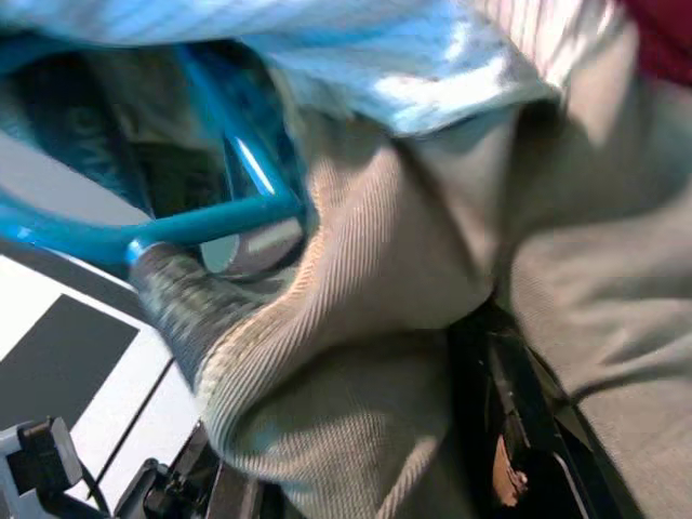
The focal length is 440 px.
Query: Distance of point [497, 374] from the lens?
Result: 0.077 meters
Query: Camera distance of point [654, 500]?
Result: 0.070 meters
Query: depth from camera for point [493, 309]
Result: 0.088 meters
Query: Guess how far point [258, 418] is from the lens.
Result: 0.057 meters
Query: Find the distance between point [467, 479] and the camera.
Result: 0.069 meters
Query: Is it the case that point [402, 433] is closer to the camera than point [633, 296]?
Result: yep
